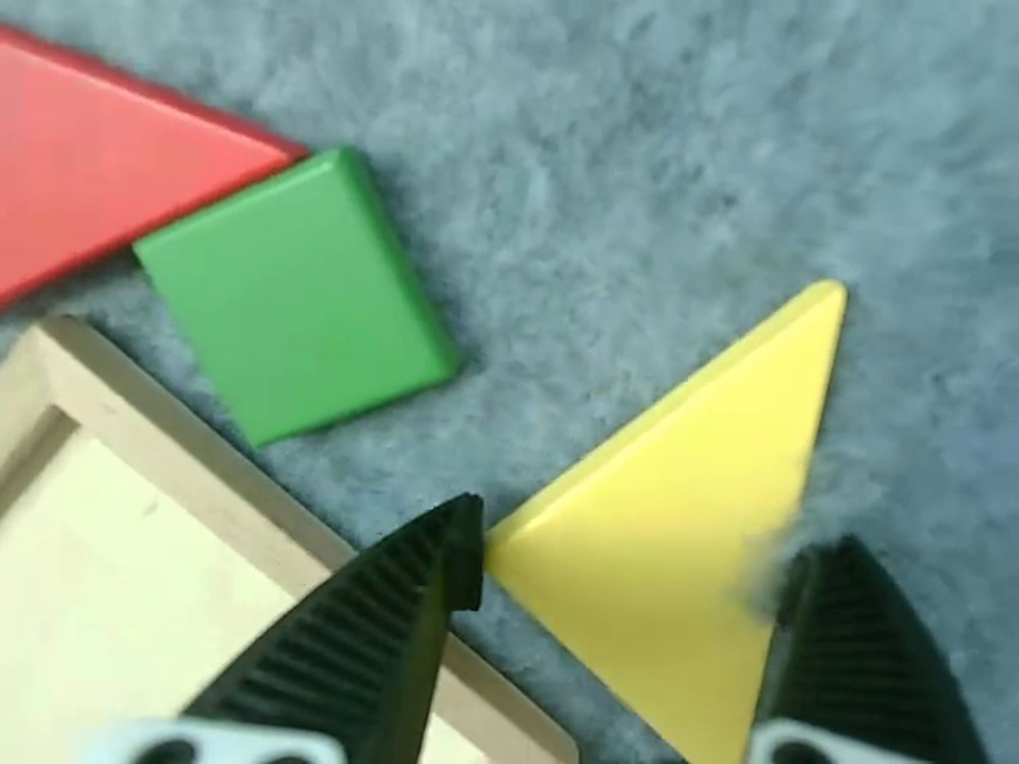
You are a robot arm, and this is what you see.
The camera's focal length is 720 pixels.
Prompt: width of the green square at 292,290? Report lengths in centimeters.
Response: Roughly 3.5 cm

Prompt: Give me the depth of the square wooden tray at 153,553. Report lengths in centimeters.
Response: Roughly 13.3 cm

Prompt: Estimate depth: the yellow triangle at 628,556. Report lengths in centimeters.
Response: Roughly 11.7 cm

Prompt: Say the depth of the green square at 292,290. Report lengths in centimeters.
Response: Roughly 10.3 cm

